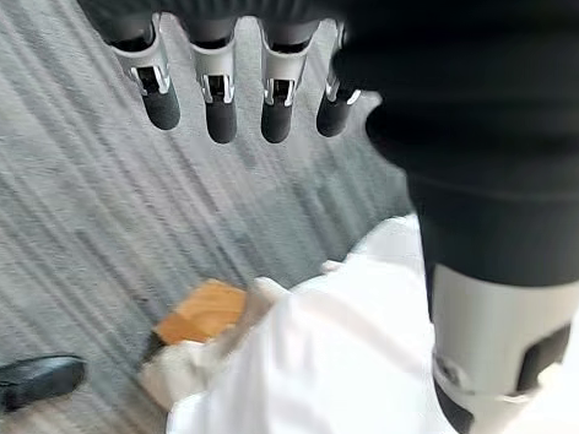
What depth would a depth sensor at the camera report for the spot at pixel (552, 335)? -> Around 6.7cm.
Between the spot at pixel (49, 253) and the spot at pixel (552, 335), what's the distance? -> Around 57.2cm.
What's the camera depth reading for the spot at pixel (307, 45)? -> Around 12.7cm.
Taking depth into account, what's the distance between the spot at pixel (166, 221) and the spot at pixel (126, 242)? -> Around 6.4cm.
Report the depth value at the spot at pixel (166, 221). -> Around 58.7cm.
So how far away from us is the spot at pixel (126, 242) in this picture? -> Around 55.7cm.
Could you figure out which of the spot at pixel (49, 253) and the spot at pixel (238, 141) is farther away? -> The spot at pixel (238, 141).
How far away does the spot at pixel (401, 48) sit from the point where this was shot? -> Around 5.6cm.
